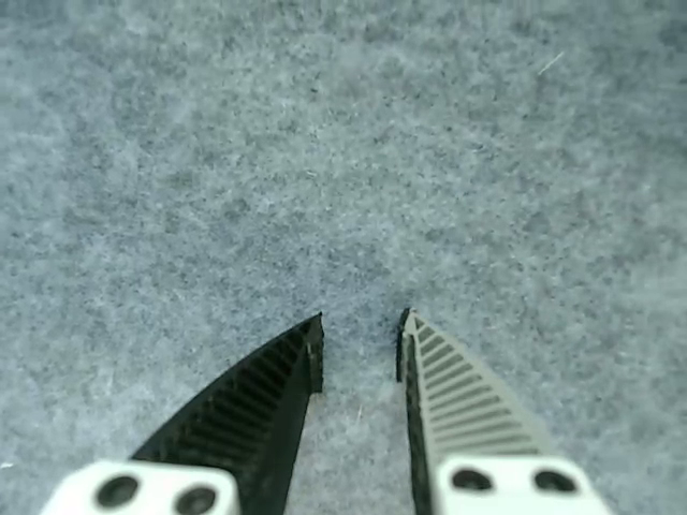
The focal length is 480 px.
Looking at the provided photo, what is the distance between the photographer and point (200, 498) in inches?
2.75

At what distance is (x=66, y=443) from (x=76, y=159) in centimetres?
7.7

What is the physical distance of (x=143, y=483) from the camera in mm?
70

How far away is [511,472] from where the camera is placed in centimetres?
7.3

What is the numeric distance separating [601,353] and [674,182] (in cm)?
4.4

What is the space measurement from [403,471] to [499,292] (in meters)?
0.053

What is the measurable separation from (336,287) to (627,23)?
0.092 meters

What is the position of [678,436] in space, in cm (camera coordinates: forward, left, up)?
(12.2, -8.4, -4.6)

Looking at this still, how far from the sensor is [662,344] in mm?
120

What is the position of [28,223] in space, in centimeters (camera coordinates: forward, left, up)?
(12.7, 8.2, 0.8)

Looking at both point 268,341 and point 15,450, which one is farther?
point 15,450

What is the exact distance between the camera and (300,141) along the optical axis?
0.395 feet

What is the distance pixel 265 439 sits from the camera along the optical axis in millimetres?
87

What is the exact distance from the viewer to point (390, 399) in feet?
0.413

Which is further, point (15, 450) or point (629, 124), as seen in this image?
point (15, 450)

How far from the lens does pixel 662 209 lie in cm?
11.6

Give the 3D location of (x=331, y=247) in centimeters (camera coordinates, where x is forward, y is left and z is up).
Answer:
(12.3, 0.3, 0.2)

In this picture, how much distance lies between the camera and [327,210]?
0.400ft

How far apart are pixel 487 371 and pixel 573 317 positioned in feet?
0.114

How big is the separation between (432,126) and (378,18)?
0.093ft

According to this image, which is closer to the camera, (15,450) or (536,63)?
(536,63)
